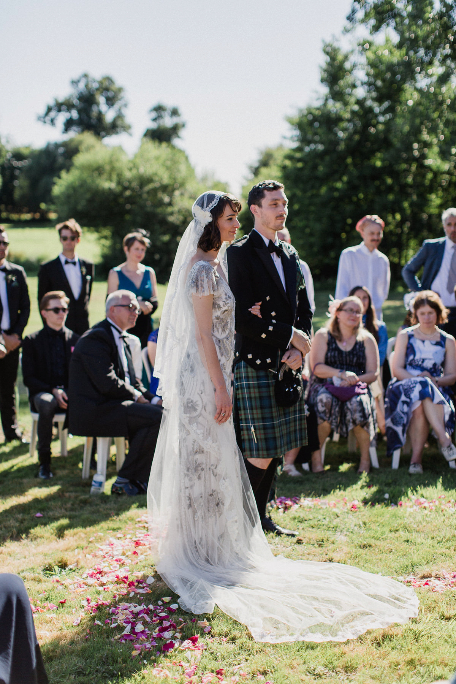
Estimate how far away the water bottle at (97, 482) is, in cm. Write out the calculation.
Endpoints: (97, 473), (94, 494)
Actual size ~ 18.7 cm
Apparent size = sqrt((97 - 94)**2 + (494 - 473)**2) = 21 px
Focal length ~ 570 px
Distance = focal length * actual size / apparent size = 570 * 18.7 / 21 = 507.6 cm
